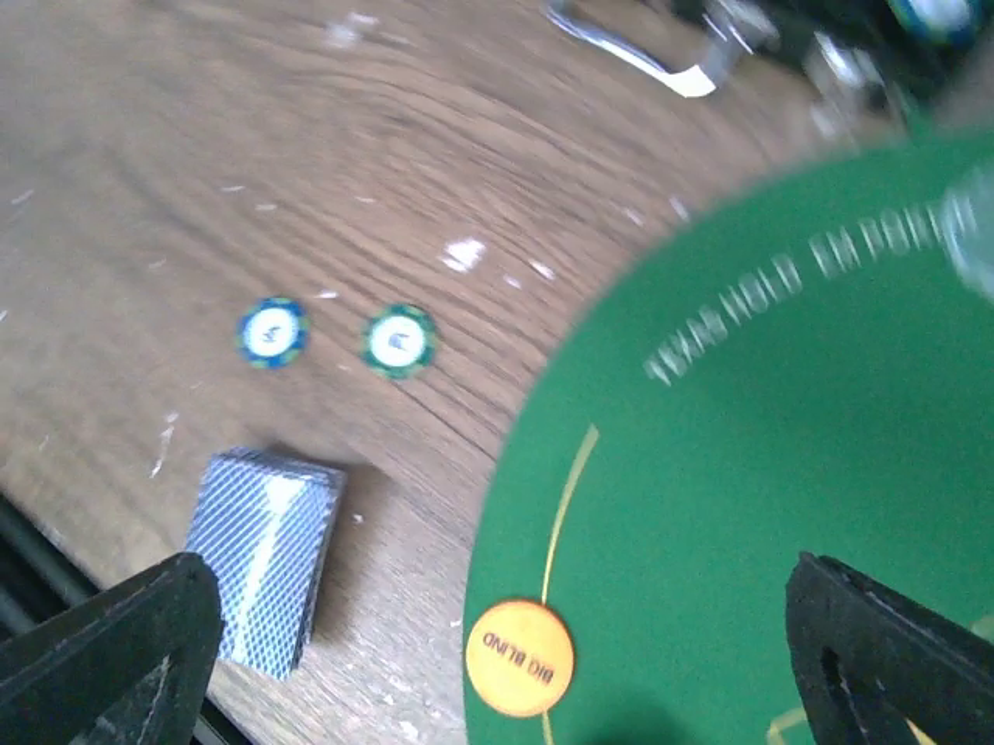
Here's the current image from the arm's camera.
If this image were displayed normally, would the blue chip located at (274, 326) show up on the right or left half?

left

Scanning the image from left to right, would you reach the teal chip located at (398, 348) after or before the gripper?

before

